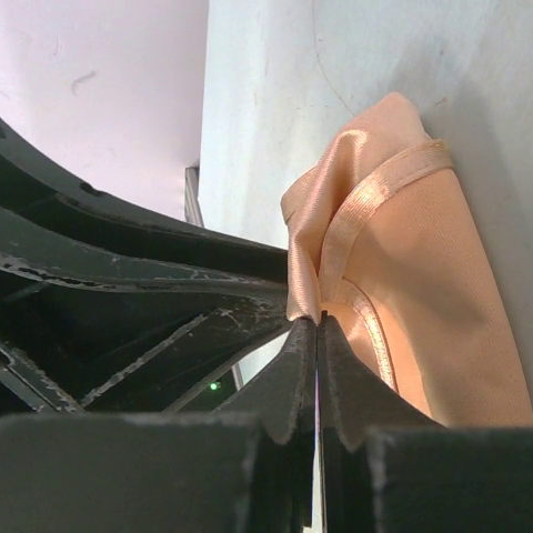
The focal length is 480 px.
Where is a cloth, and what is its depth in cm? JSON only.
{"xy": [389, 261], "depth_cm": 12.6}
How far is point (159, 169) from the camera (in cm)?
63.9
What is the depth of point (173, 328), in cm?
15.6
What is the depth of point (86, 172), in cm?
60.7
